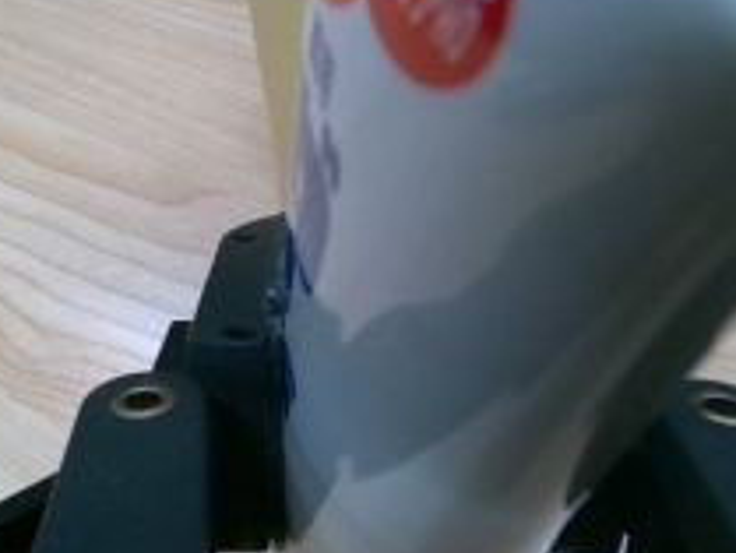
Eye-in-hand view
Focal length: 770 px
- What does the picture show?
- A close-up of a white packaged item with a red label between black gripper fingers, over a light wood-grain surface.
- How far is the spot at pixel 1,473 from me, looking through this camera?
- 17.5cm.
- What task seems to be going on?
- The gripper seems to be grasping a white packaged item.
